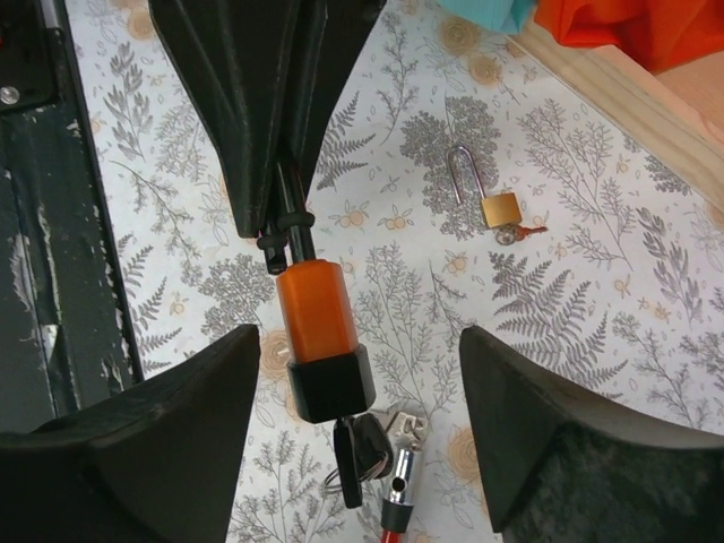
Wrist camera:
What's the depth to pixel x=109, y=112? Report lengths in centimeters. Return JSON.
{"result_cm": 42}
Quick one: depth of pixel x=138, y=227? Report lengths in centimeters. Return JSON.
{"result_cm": 40}
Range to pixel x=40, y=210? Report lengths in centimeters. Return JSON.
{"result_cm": 40}
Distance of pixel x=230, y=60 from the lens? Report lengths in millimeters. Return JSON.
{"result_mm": 120}
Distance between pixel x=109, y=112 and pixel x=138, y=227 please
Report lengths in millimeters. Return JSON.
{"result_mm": 107}
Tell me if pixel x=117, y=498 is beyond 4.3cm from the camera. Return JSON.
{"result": true}
